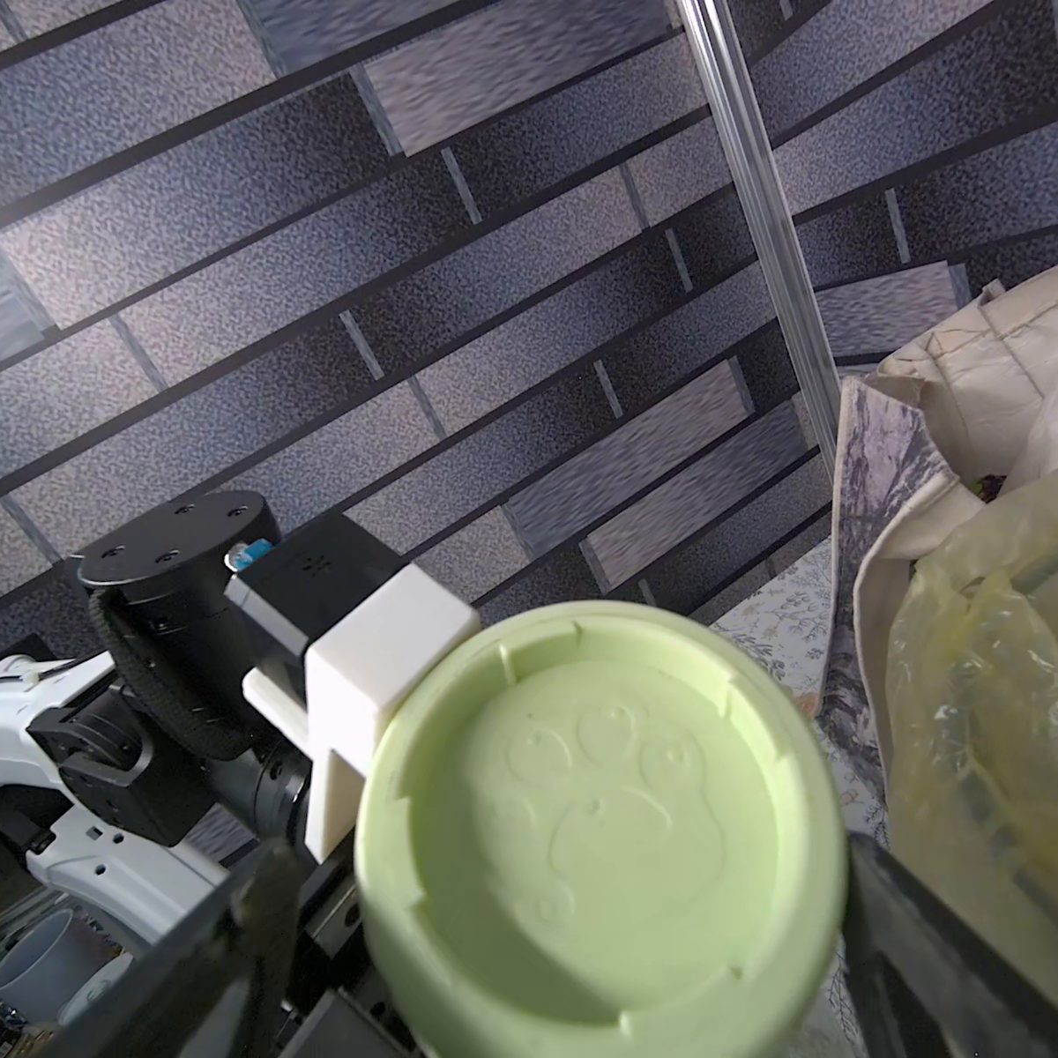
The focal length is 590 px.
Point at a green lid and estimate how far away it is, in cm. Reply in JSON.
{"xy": [599, 831], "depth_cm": 9.2}
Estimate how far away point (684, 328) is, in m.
0.76
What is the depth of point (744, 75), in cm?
69.0
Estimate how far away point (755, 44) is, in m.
0.66
